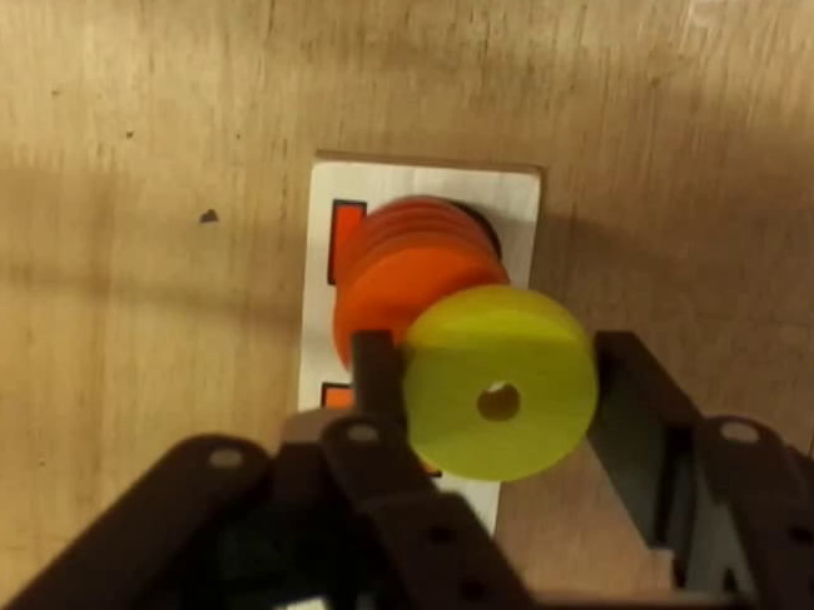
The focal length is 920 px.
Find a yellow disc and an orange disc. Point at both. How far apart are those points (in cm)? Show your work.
Yellow disc: pixel (502, 386), depth ~ 16.9 cm
Orange disc: pixel (418, 267), depth ~ 18.3 cm
Difference in the image plane ~ 2.6 cm
Depth difference = 18.3 - 16.9 = 1.4 cm
Distance = sqrt(difference in the image plane**2 + depth difference**2) = sqrt(2.6**2 + 1.4**2) = 3.0 cm
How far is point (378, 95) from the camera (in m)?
0.218
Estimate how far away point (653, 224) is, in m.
0.225
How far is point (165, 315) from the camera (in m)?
0.238
